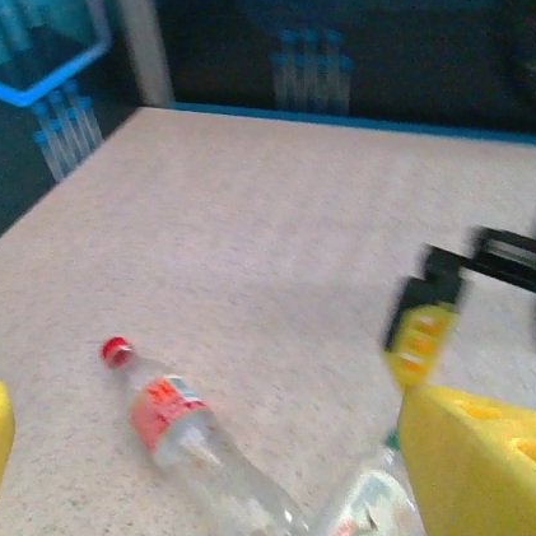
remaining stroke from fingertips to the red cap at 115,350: 12 in
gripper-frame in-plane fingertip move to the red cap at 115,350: 3 in left, 10 in down
